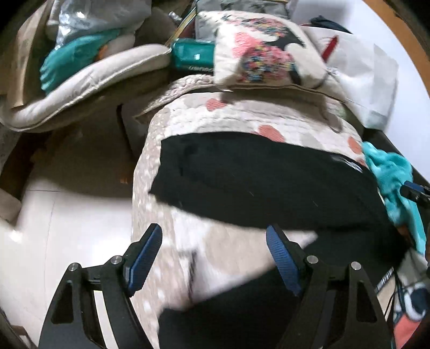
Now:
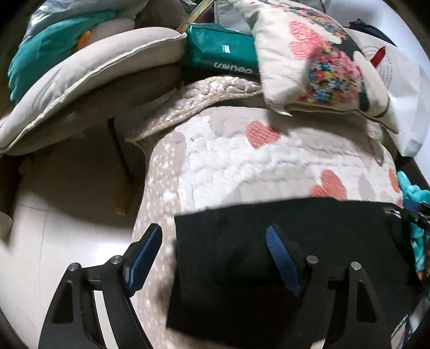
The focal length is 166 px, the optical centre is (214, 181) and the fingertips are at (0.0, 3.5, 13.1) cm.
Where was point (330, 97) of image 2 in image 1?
[263, 77]
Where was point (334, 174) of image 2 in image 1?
[273, 128]
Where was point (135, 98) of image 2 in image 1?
[140, 89]
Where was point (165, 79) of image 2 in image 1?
[159, 78]
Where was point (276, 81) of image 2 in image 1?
[221, 72]
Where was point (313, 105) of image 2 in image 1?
[251, 84]
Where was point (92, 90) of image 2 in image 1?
[115, 83]
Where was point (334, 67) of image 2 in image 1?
[264, 58]
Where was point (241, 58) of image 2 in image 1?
[206, 62]
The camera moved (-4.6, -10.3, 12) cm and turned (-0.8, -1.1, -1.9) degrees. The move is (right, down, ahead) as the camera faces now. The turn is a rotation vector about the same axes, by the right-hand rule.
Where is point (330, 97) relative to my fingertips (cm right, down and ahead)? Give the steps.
In image 1: (263, 77)
Lens distortion: too large to triangulate
Depth by eye ≈ 16.5 cm
Right of the camera ≈ 16.0 cm
Down from the camera ≈ -11.6 cm
From the fingertips = (right, down, depth) - fingertips = (16.0, -11.6, 16.5) - (0.0, 3.5, 13.1) = (16.0, -15.1, 3.4) cm
Between the fingers? no
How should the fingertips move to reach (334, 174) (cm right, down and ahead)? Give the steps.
In image 1: (273, 128)
Lens distortion: too large to triangulate
Depth by eye ≈ 20.2 cm
Right of the camera ≈ 18.0 cm
Down from the camera ≈ -0.9 cm
From the fingertips = (right, down, depth) - fingertips = (18.0, -0.9, 20.2) - (0.0, 3.5, 13.1) = (18.0, -4.4, 7.1) cm
Between the fingers? no
